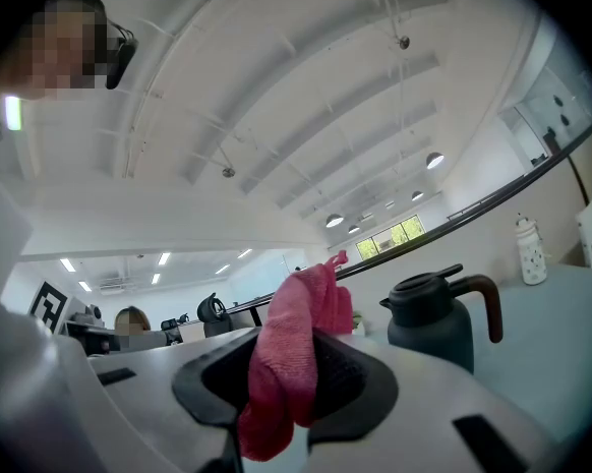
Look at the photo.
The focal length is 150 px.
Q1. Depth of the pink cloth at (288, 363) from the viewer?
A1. 6.7cm.

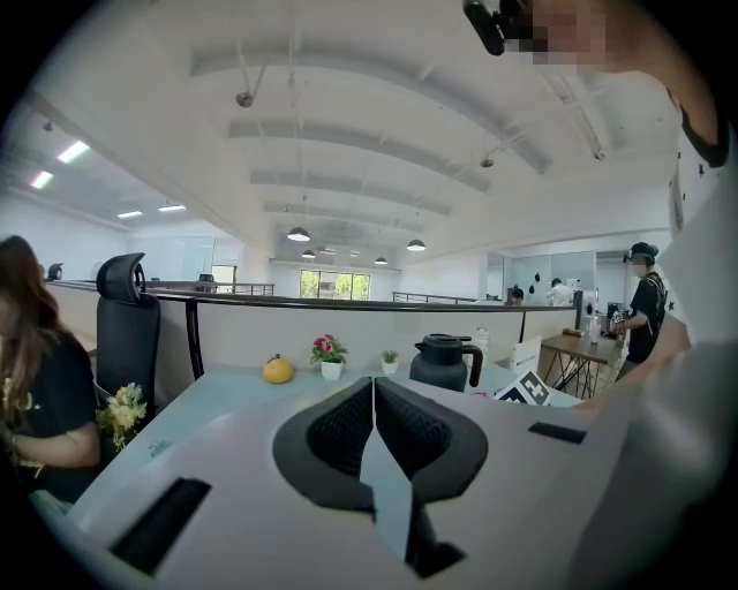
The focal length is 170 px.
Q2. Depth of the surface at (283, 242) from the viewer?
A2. 551.6cm.

